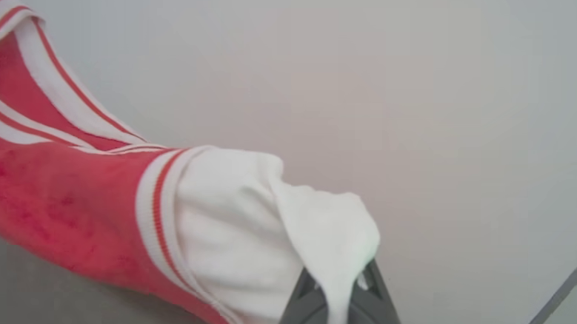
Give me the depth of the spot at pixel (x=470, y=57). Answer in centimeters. 30.8 cm
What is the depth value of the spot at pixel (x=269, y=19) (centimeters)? 38.9 cm
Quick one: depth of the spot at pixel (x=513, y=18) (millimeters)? 282 mm
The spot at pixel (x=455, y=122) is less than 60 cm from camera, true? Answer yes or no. yes
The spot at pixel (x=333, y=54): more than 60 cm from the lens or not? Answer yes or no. no
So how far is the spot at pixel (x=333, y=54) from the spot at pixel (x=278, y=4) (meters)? 0.074 m
